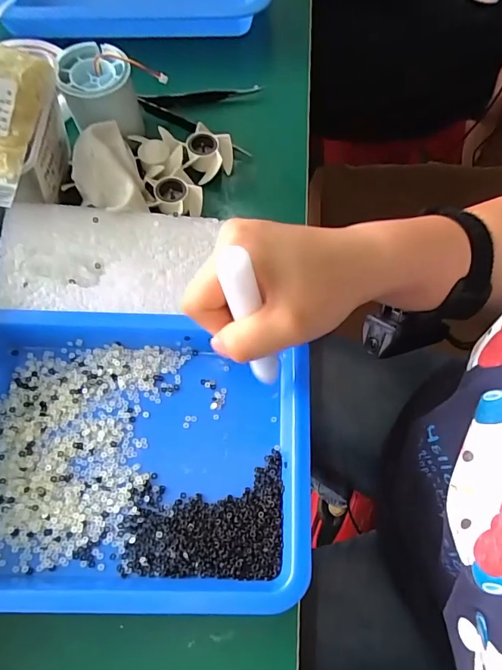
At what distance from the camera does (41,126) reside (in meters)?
0.321

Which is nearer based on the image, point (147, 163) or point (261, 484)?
point (261, 484)

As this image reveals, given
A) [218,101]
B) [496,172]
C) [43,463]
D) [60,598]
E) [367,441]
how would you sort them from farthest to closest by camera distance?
[496,172], [367,441], [218,101], [43,463], [60,598]

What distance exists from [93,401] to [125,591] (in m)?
0.121

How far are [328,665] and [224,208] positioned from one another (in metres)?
0.395

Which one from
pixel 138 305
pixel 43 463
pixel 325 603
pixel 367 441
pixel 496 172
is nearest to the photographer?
pixel 43 463

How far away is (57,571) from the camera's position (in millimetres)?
232

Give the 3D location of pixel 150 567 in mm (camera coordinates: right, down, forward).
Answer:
(-58, 139, 230)

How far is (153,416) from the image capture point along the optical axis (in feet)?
0.903

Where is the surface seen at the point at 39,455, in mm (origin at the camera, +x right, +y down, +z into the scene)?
(-131, 81, 264)

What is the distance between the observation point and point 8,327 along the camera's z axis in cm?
28.7

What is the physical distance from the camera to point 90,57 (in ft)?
1.192

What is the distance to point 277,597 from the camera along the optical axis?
0.201 metres

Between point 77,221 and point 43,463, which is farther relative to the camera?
point 77,221

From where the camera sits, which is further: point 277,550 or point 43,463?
point 43,463

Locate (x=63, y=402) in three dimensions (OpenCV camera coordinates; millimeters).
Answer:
(-121, 50, 280)

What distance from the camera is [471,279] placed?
0.859 ft

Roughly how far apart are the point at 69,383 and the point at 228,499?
0.131m

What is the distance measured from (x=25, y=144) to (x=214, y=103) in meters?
0.172

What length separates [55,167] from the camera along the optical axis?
1.119 feet

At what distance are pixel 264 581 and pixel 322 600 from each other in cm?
19.0

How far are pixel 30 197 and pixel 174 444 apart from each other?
0.198 metres

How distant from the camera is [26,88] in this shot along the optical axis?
0.311 meters
